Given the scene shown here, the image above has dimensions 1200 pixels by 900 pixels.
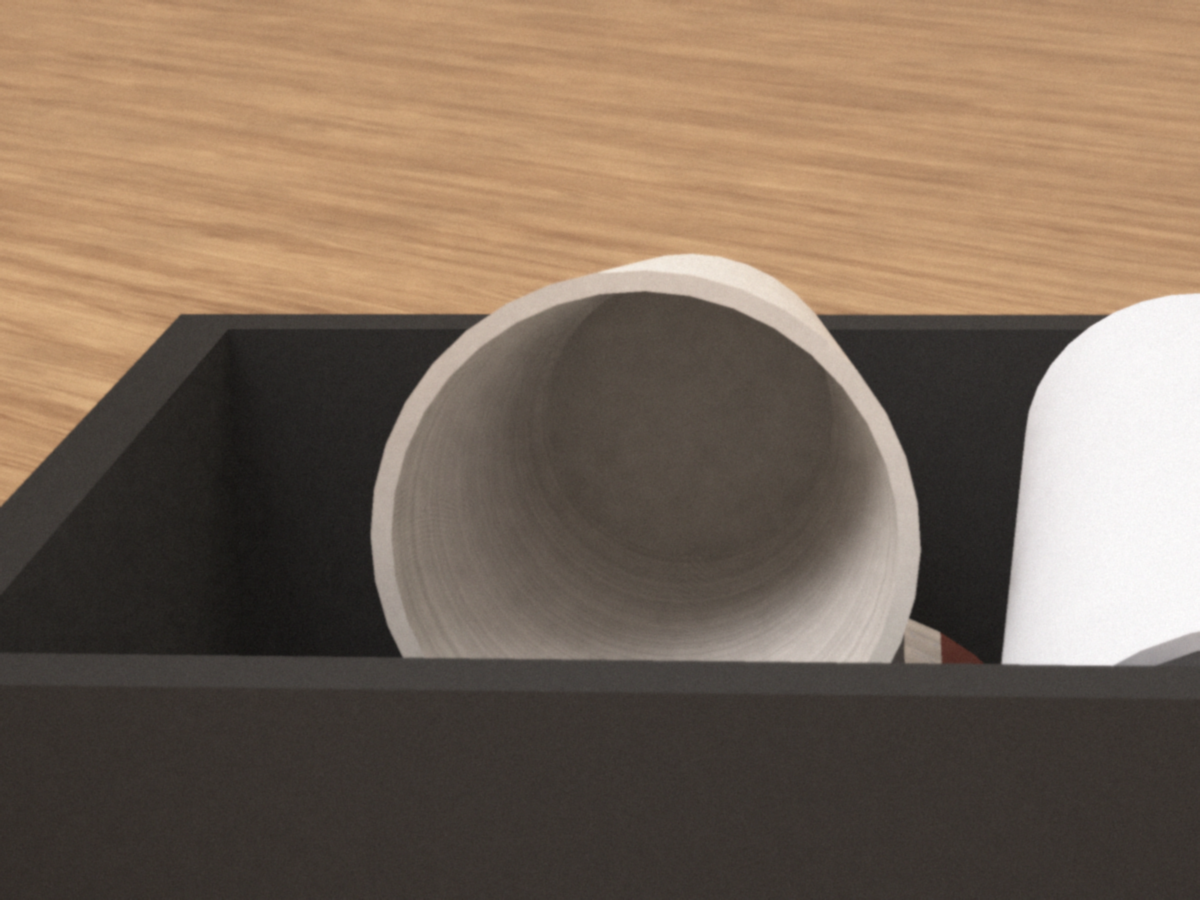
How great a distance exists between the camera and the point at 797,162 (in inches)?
53.12

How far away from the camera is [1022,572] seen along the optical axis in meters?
0.451

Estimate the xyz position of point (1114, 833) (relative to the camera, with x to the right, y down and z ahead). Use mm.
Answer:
(64, 48, 382)

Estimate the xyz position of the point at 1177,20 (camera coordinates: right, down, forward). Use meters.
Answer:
(0.328, -0.244, 1.733)

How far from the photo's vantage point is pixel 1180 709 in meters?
0.377

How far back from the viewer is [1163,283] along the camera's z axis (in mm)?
1111

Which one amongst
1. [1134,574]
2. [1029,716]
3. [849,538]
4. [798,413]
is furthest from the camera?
[798,413]

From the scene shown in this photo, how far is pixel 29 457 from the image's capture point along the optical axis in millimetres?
924

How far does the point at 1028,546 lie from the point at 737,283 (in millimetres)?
60

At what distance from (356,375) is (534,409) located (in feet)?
0.205

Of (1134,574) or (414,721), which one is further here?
(1134,574)

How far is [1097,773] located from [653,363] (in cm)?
16.4

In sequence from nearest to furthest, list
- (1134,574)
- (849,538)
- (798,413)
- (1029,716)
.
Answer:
(1029,716)
(1134,574)
(849,538)
(798,413)

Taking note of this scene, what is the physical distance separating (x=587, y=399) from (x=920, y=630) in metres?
0.070

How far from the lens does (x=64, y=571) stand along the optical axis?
45.8 cm

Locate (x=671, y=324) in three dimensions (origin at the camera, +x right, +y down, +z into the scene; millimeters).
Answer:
(12, -22, 523)

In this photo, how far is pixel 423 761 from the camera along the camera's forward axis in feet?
1.272

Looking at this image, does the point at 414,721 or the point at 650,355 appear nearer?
the point at 414,721

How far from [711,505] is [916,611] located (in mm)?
64

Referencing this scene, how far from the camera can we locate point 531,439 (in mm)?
518

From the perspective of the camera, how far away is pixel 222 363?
0.566 metres

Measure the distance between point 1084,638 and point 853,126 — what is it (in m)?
1.040

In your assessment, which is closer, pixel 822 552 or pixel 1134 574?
pixel 1134 574
